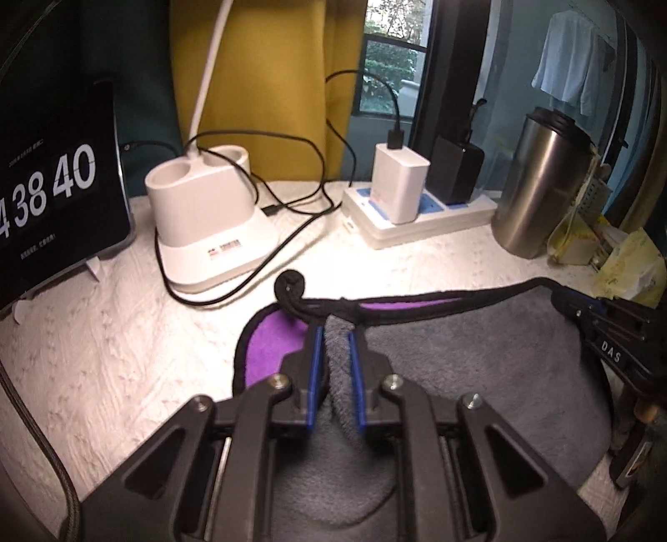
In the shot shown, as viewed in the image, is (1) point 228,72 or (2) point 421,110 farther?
(2) point 421,110

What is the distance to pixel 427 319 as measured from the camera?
155mm

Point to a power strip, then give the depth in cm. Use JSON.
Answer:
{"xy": [432, 228], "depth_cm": 23.0}

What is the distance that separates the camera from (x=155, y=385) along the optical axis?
0.116 metres

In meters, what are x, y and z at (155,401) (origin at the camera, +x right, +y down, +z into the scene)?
(-0.104, 0.078, 0.110)

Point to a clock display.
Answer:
(54, 187)

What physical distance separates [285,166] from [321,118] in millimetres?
71

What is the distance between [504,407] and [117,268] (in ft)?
1.032

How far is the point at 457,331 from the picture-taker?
147 mm

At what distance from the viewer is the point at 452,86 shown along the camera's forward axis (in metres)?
0.279

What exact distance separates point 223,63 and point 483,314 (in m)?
0.270

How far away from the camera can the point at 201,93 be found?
0.441 feet

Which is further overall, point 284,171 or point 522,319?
point 284,171

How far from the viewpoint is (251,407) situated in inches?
2.49

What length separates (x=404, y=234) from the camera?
0.220 meters

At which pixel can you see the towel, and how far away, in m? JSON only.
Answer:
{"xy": [479, 367], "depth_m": 0.129}

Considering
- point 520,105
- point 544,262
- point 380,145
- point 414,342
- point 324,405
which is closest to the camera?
point 324,405

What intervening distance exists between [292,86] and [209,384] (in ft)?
0.717

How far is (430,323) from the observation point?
150 millimetres

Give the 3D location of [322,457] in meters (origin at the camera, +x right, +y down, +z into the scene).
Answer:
(-0.004, 0.081, 0.089)
